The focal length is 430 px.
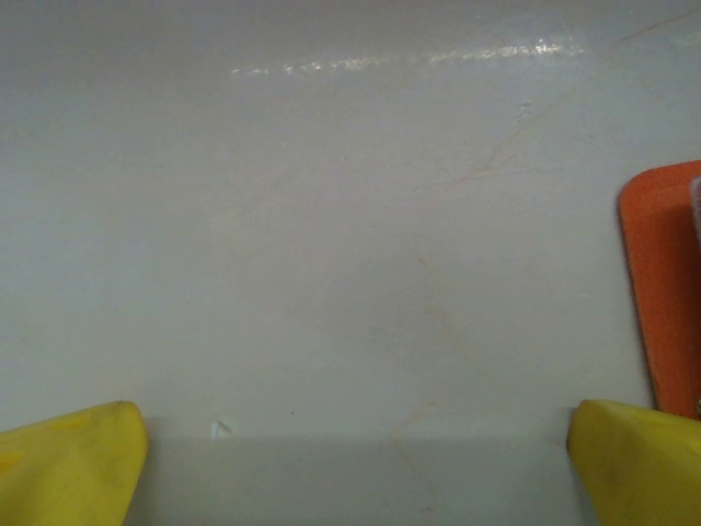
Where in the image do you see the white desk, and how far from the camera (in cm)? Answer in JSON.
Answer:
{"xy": [329, 219], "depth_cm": 9.9}

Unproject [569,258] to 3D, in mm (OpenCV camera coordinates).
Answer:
(48, -1, 94)

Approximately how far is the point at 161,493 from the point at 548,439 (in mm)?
89

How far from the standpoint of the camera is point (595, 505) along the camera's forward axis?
86 mm

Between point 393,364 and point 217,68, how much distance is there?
0.266ft

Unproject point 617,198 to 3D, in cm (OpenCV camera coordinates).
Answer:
(5.9, -1.4, 9.4)

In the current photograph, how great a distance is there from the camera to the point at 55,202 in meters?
0.105

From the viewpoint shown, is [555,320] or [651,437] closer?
[651,437]

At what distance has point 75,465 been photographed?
0.073m

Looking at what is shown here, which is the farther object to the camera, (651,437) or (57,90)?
(57,90)

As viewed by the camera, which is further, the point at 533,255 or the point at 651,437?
the point at 533,255

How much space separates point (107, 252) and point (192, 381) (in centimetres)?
3.7

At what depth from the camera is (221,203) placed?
0.332 ft

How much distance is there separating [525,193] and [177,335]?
0.086m

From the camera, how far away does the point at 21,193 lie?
4.15 inches

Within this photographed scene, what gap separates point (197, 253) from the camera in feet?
0.332

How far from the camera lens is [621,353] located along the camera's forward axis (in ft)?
0.304

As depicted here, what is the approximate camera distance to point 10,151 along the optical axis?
0.106 metres
